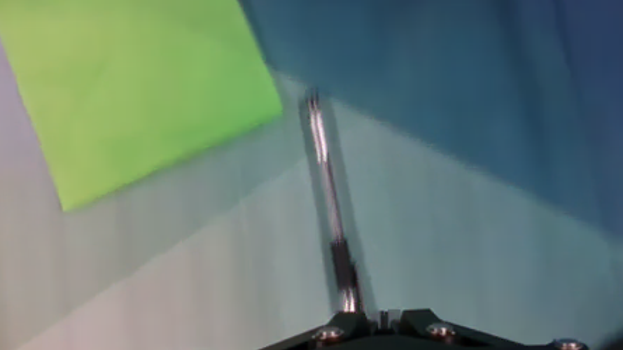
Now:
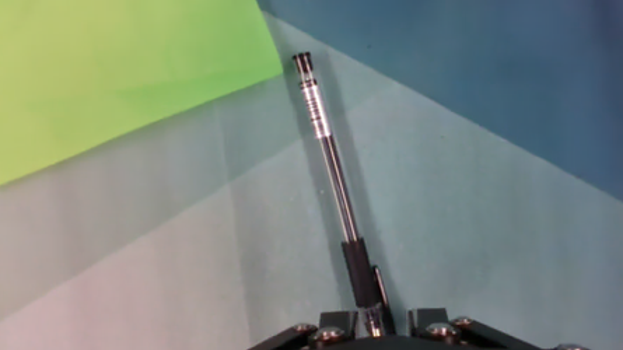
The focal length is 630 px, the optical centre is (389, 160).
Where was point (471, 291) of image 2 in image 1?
[432, 280]
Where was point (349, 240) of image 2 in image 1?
[336, 242]
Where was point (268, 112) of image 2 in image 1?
[272, 146]
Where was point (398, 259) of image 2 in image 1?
[374, 256]
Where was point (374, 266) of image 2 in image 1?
[354, 262]
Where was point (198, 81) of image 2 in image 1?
[220, 125]
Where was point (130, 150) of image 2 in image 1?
[170, 178]
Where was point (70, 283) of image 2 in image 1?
[122, 282]
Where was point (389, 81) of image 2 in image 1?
[363, 120]
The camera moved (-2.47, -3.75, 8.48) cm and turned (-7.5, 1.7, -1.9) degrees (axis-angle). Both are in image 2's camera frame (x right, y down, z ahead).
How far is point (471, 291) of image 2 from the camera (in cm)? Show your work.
Match in image 1: (432, 280)
Lens distortion: small
Corrected for the turn = (432, 280) rotated by (7.5, -1.7, 1.9) degrees = (410, 197)
Disparity in y = 197 - 291 = -94 px
Pixels from centre = 197 - 160 = 37 px
Depth = (focal length * move down - pixels from centre * move ahead) / disparity = (630 * (-3.75) - 37 * 8.48) / (-94) = (-2362.5 - 313.76) / (-94) = -2676.26 / (-94) = 28.5 cm
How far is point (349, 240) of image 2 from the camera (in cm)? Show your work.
Match in image 1: (336, 242)
Lens distortion: small
Corrected for the turn = (336, 242) rotated by (7.5, -1.7, 1.9) degrees = (316, 157)
Disparity in y = 157 - 240 = -83 px
Pixels from centre = 157 - 160 = -3 px
Depth = (focal length * move down - pixels from centre * move ahead) / disparity = (630 * (-3.75) - (-3) * 8.48) / (-83) = (-2362.5 - (-25.44)) / (-83) = -2337.06 / (-83) = 28.2 cm
